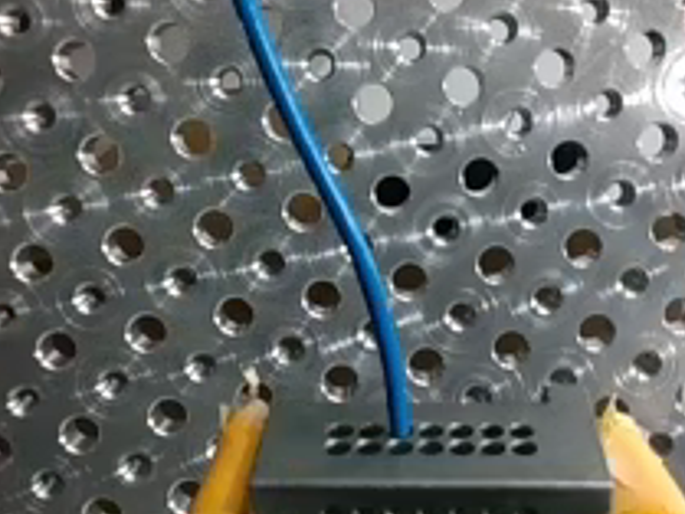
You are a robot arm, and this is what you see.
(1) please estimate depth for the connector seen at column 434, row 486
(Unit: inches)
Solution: 4 inches.
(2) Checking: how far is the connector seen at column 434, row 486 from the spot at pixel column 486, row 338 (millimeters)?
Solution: 115 millimeters.
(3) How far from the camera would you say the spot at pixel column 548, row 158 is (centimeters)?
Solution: 22 centimeters.
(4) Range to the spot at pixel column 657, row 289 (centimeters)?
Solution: 22 centimeters.
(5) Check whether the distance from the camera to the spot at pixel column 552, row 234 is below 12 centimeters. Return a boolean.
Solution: False
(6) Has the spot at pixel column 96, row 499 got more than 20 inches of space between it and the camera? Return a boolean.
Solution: False
